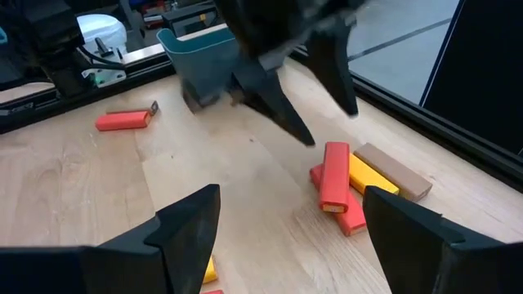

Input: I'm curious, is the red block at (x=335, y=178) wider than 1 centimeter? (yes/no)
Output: yes
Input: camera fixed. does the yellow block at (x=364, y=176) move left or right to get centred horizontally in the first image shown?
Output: left
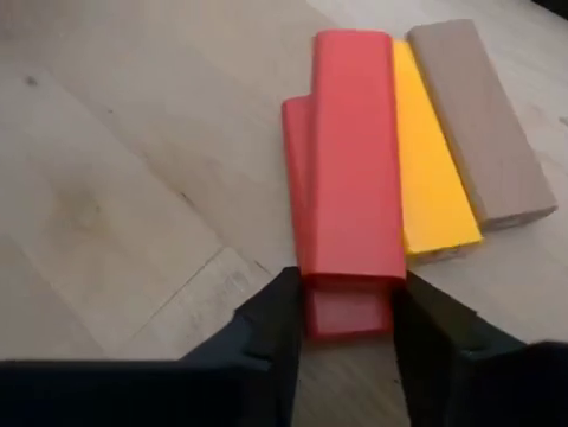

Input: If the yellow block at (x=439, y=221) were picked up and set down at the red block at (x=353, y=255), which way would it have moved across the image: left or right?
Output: left
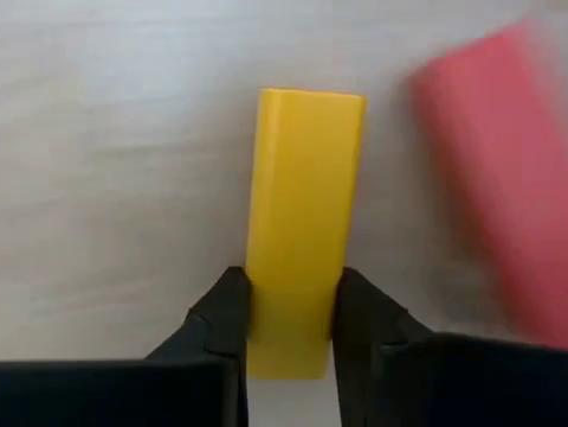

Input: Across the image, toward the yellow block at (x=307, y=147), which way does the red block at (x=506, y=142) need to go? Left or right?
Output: left
